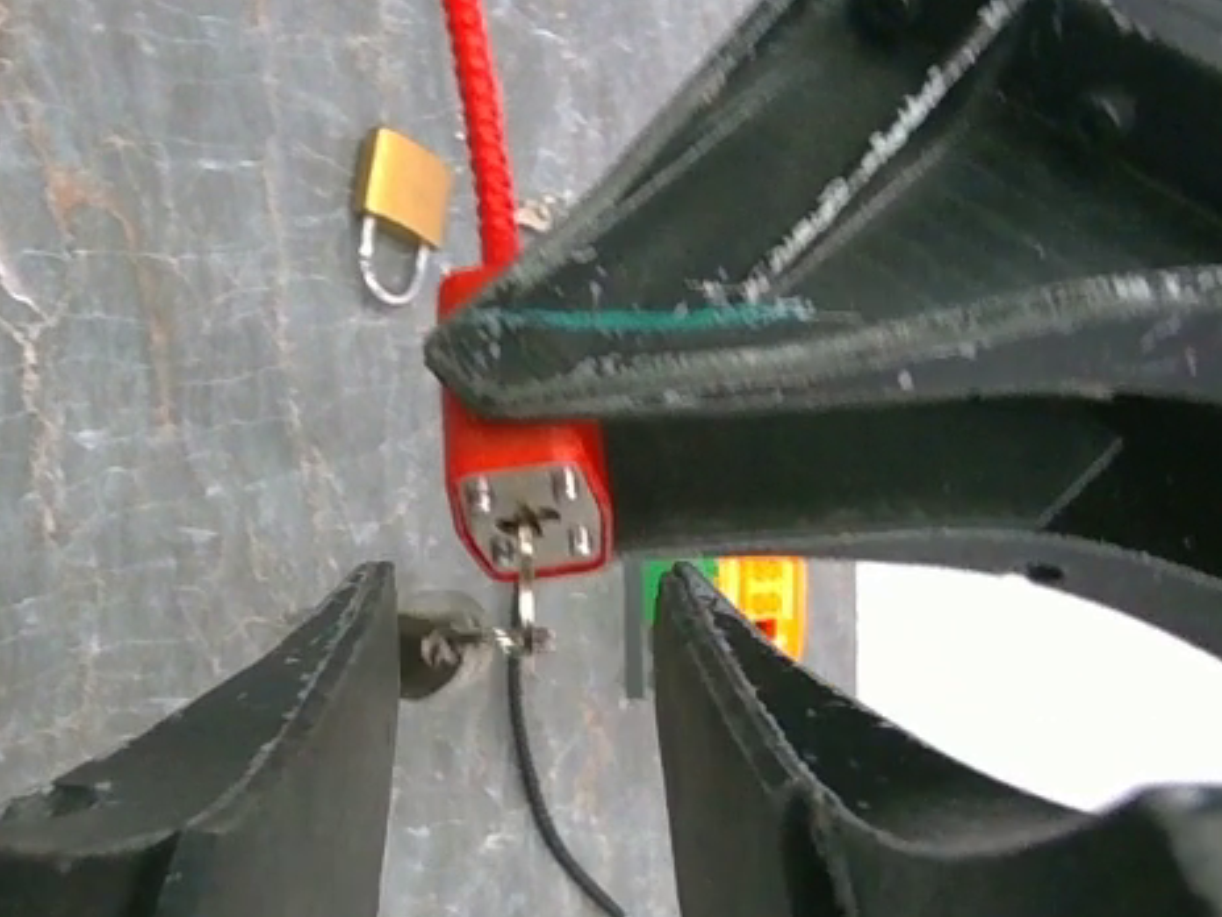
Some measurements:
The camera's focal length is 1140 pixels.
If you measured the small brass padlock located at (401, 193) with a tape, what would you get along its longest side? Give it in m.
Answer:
I'd say 0.057 m.
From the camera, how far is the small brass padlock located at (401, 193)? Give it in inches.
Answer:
Roughly 15.2 in from the viewpoint.
